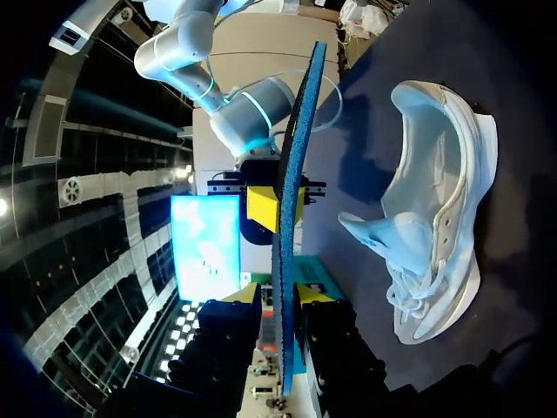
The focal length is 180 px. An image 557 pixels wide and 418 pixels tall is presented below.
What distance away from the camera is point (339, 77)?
1.87 m

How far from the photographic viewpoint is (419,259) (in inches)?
3.90

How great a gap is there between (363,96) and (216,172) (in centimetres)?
206.8

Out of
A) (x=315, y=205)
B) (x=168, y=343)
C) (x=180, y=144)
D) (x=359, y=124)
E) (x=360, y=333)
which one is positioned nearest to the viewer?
(x=360, y=333)

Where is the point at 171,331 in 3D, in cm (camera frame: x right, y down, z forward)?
(-347.5, 386.4, 436.3)

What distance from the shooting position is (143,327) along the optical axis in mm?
3373

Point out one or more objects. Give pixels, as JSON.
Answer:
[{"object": "white shoe", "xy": [435, 236]}]

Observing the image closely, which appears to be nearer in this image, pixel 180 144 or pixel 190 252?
pixel 190 252

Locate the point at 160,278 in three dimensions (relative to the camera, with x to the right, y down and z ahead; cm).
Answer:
(-366.6, 204.1, 469.2)

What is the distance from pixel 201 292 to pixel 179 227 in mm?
654

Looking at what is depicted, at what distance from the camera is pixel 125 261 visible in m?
3.31

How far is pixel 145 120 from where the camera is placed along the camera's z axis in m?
3.37

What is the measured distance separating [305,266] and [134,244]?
494.9 cm

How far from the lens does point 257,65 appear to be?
1737mm

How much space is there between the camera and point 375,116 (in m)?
0.31

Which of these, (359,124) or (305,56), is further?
(305,56)

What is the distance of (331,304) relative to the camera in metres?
0.08

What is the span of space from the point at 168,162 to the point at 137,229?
239.8 centimetres
